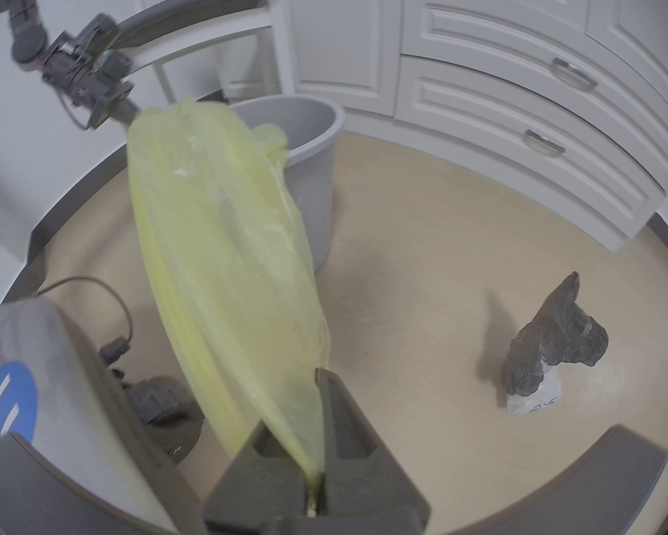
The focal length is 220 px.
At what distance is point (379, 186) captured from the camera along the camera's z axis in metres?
0.51

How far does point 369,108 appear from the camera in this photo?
564mm

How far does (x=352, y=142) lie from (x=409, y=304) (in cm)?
53.0

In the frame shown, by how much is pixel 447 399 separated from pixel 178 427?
341mm

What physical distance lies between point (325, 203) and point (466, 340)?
0.30 m

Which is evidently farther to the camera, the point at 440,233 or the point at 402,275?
the point at 440,233

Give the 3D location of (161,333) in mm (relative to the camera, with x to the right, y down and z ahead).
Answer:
(-307, 123, 316)

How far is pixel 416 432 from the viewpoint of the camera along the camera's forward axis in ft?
0.82

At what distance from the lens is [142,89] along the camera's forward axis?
0.57m

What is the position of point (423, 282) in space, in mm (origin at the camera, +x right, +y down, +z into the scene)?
(155, 26, 370)

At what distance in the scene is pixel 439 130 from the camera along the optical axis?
1.673 ft

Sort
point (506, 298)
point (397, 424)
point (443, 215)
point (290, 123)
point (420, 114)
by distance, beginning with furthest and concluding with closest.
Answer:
point (420, 114) → point (443, 215) → point (506, 298) → point (290, 123) → point (397, 424)

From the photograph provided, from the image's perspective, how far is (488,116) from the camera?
41.1 cm

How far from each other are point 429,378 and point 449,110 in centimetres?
59.8

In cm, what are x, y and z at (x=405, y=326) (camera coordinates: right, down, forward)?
(11.1, 9.1, 33.0)

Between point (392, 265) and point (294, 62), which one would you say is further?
point (294, 62)

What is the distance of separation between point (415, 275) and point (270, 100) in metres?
0.37

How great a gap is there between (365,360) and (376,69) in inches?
26.71

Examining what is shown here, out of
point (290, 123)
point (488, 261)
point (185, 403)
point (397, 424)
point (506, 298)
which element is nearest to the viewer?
point (185, 403)

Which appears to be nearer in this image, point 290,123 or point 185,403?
point 185,403

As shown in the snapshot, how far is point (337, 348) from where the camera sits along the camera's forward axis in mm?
313

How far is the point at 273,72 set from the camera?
1.855 feet

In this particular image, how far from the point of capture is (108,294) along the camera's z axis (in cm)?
35.2
